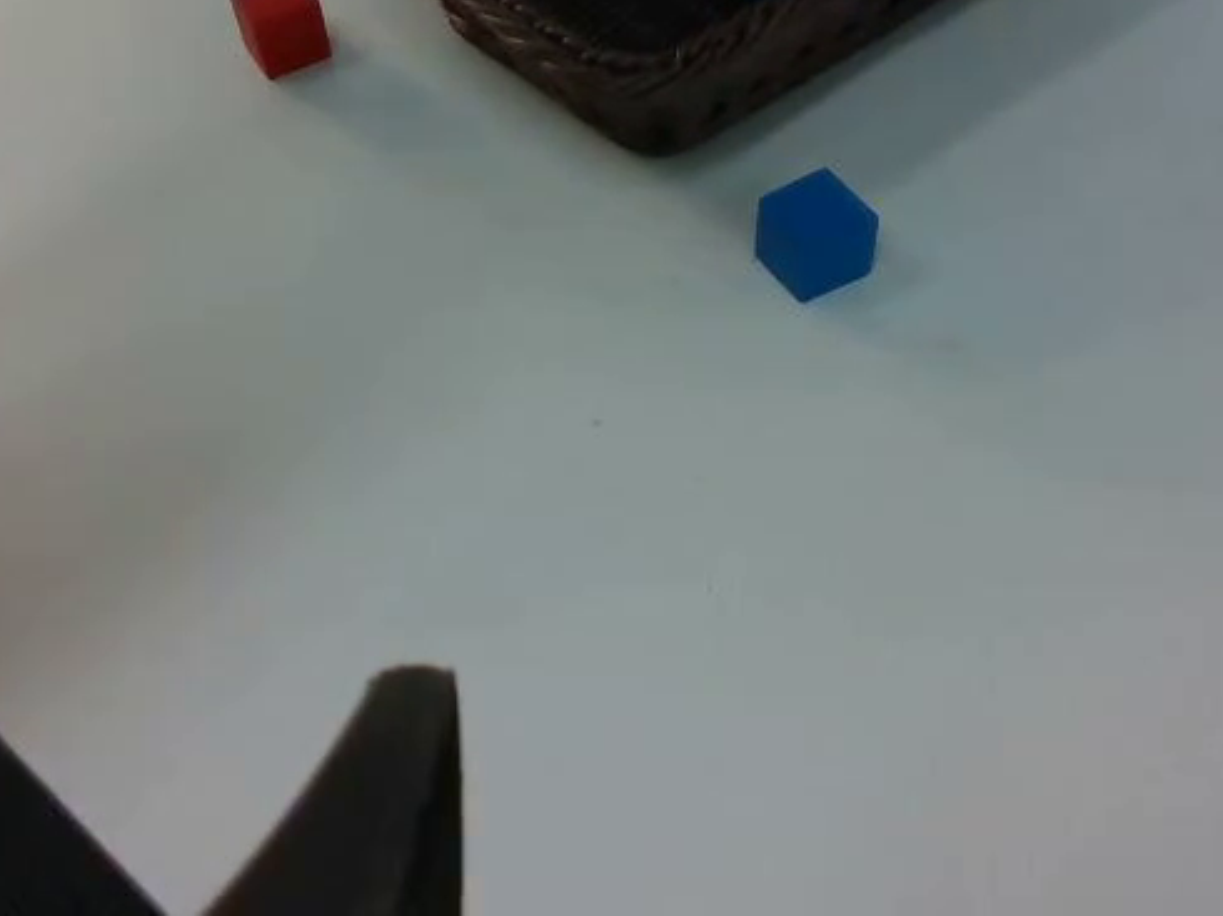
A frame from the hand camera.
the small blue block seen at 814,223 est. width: 1.7 in
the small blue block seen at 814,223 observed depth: 20.1 in
